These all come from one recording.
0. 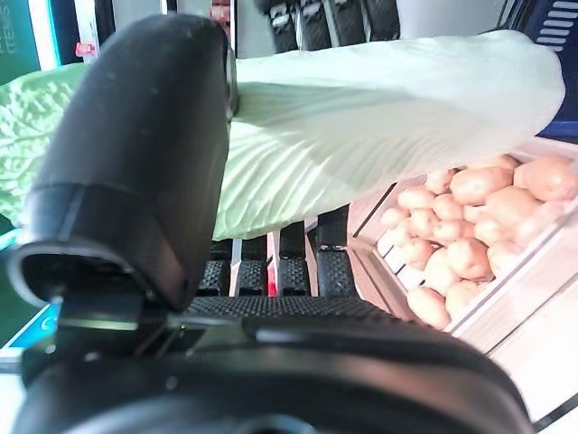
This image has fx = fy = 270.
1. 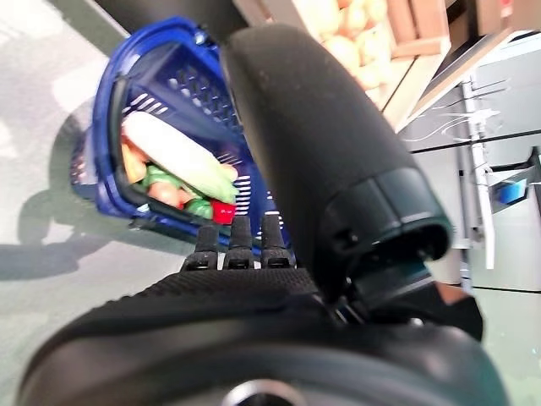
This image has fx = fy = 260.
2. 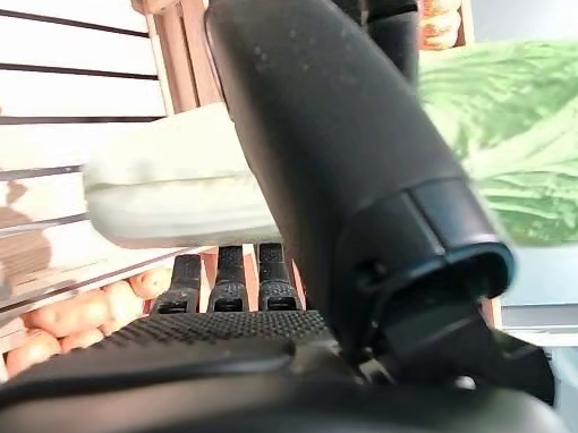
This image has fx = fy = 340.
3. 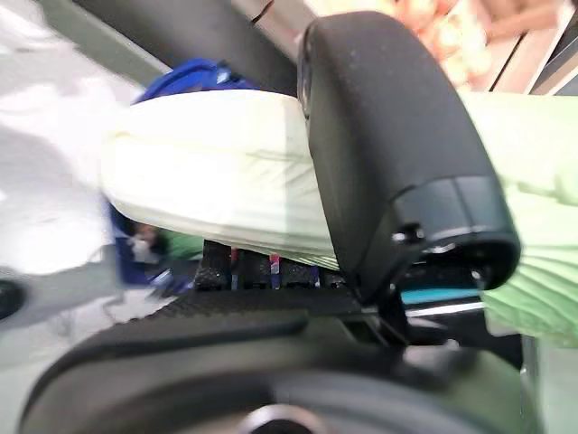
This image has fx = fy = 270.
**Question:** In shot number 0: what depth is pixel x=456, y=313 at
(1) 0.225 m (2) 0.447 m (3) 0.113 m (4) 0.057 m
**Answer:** (2) 0.447 m

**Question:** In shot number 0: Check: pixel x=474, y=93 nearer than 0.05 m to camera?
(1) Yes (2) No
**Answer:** (2) No

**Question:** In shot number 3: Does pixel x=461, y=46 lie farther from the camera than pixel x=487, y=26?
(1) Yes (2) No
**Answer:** (2) No

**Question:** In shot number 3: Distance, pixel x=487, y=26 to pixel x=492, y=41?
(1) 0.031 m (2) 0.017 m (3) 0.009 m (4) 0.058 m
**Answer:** (1) 0.031 m

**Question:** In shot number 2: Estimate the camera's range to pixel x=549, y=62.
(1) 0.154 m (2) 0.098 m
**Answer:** (1) 0.154 m

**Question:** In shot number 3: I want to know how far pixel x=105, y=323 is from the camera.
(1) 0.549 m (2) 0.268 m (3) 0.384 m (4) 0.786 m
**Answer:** (1) 0.549 m

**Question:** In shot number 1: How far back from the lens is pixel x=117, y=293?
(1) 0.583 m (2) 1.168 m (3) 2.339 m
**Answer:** (1) 0.583 m

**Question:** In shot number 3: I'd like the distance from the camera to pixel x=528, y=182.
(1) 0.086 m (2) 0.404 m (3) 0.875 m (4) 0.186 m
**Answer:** (1) 0.086 m

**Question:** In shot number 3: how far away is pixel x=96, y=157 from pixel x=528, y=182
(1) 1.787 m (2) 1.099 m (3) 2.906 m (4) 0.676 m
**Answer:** (4) 0.676 m

